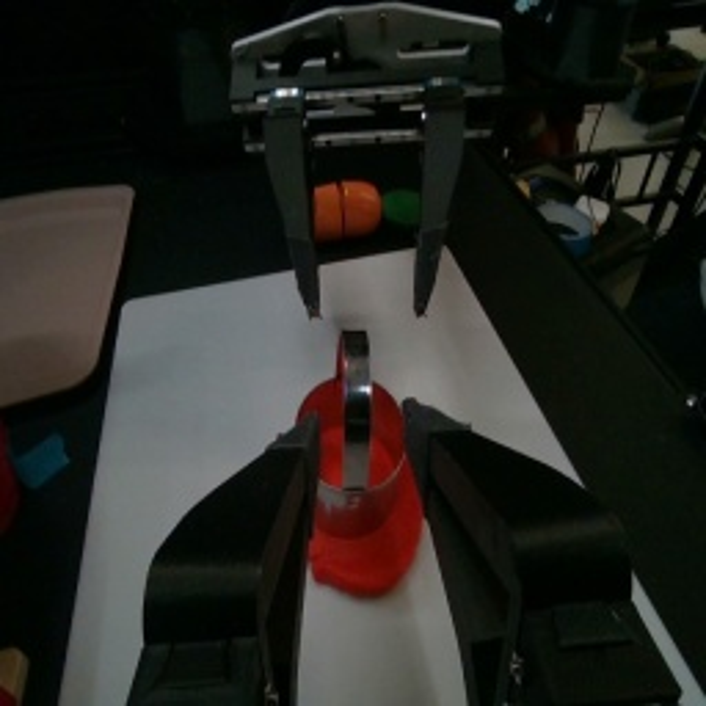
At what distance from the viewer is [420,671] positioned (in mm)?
186

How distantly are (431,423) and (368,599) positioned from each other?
11.1 cm

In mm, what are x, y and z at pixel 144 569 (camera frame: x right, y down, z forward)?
(-103, 80, 211)

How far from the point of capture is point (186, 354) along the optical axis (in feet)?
0.979

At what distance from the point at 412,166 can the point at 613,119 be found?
264.2 cm

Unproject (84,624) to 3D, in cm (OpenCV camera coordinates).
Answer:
(-12.4, 9.3, 19.5)

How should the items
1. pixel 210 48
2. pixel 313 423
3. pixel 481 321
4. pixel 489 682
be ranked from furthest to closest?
1. pixel 210 48
2. pixel 481 321
3. pixel 313 423
4. pixel 489 682

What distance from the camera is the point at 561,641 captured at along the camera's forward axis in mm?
68

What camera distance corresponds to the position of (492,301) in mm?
337

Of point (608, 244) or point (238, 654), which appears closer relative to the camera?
point (238, 654)

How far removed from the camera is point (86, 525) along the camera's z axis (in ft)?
0.736

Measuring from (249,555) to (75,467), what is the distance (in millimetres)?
225

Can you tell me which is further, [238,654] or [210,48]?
[210,48]

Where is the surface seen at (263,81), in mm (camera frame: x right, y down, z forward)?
(-45, -102, 214)

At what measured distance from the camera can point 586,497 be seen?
81 mm

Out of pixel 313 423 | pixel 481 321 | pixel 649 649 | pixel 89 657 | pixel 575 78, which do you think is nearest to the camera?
pixel 649 649

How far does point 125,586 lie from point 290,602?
0.467 ft

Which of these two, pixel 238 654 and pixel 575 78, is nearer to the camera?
pixel 238 654

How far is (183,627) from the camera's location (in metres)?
0.069

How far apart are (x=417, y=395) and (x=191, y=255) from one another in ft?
0.721

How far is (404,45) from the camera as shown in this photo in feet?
0.683

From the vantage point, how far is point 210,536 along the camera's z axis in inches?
3.05

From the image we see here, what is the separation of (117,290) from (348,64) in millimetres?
238
